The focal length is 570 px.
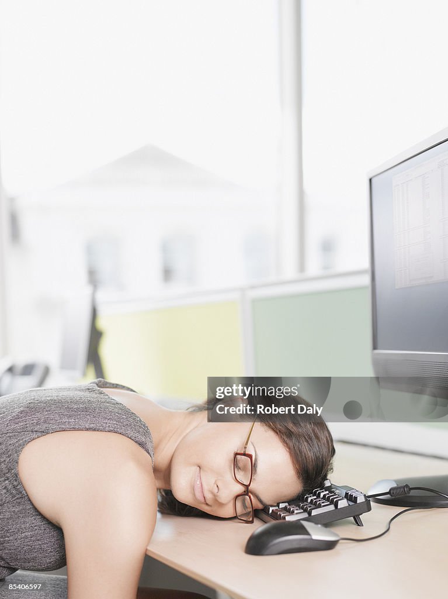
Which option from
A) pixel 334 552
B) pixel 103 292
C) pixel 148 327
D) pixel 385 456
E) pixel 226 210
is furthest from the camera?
pixel 226 210

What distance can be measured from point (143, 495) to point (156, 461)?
11.6 inches

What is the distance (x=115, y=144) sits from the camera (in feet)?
8.68

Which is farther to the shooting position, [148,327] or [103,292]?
[103,292]

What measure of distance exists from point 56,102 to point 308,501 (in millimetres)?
2226

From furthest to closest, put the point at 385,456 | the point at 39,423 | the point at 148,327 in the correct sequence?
the point at 148,327 > the point at 385,456 > the point at 39,423

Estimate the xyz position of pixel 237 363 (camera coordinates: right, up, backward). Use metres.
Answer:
(0.05, -0.22, -2.00)

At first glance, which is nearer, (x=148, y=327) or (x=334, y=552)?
(x=334, y=552)

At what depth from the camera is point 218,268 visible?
43.9 feet

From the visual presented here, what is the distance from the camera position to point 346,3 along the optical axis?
2.47m

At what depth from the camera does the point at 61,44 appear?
2.50 metres

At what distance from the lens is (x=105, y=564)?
0.74 meters

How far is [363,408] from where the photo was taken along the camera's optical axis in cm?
132

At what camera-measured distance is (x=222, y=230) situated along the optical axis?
43.5 feet

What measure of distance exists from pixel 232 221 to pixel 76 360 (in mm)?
11075

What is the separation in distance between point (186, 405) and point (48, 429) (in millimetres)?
760

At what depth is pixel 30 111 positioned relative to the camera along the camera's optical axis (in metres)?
2.53

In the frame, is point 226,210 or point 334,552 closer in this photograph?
point 334,552

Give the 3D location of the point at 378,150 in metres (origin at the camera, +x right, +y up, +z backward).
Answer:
(0.61, 0.59, -2.27)

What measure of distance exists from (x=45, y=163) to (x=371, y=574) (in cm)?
238

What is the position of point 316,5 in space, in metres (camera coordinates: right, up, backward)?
(0.42, 1.33, -2.58)

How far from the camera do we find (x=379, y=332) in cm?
121

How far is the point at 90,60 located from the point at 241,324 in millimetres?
1428
